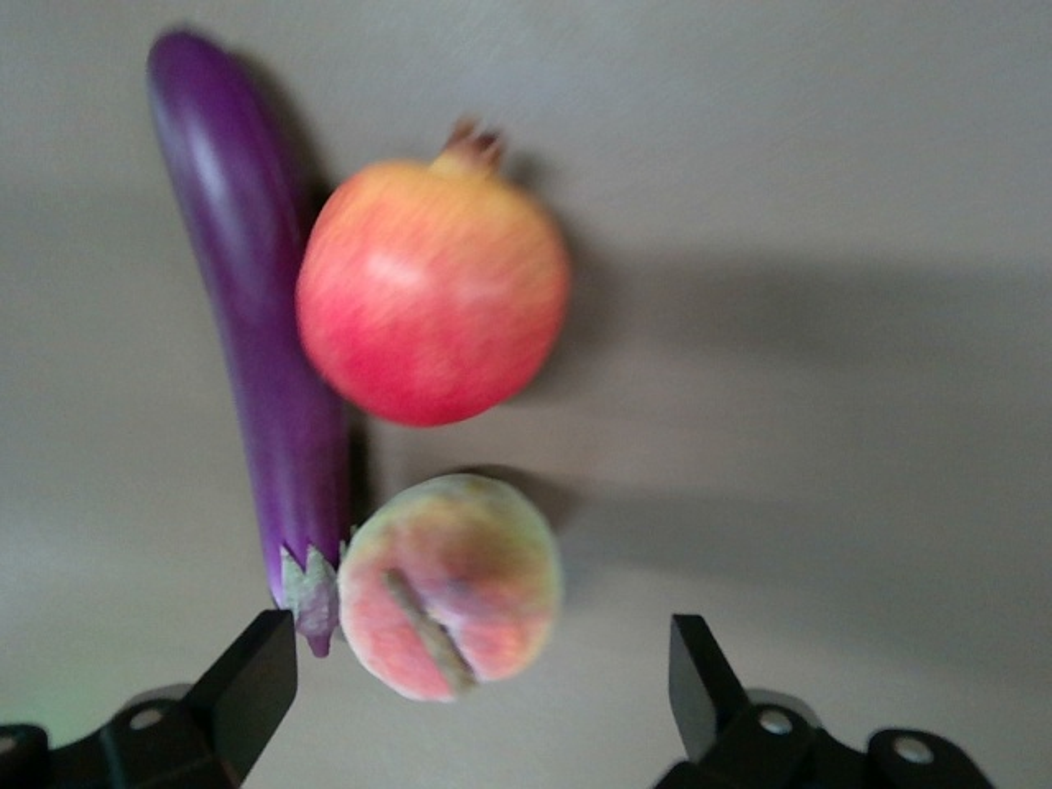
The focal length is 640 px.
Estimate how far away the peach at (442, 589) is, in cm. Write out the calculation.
Physical size ~ 7.4 cm
Endpoints: (344, 629), (555, 543)
Apparent size = sqrt((555 - 344)**2 + (629 - 543)**2) = 228 px
Distance = focal length * physical size / apparent size = 640 * 7.4 / 228 = 20.8 cm
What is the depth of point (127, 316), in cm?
25.3
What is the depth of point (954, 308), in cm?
19.6
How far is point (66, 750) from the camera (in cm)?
10.6
